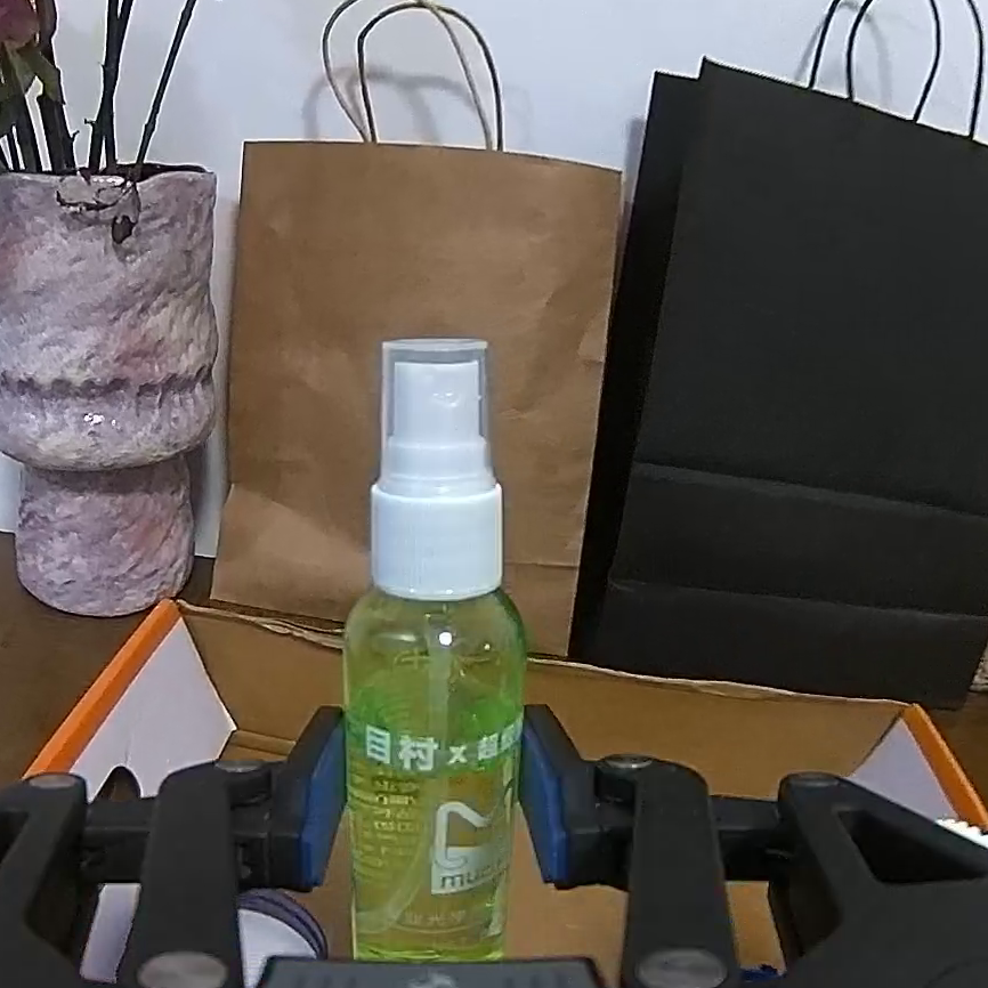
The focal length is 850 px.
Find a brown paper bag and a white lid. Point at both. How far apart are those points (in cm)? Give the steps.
Brown paper bag: at (367, 241), depth ≈ 42.9 cm
White lid: at (437, 499), depth ≈ 12.9 cm
Gap in the image plane ≈ 14.5 cm
Depth gap = 42.9 − 12.9 = 30.0 cm
Total distance = √(gap in the image plane² + depth gap²) = √(14.5² + 30.0²) = 33.3 cm
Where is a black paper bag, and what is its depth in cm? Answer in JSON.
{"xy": [849, 302], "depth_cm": 37.6}
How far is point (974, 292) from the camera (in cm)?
36.8
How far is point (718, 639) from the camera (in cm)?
44.1
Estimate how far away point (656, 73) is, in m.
0.412
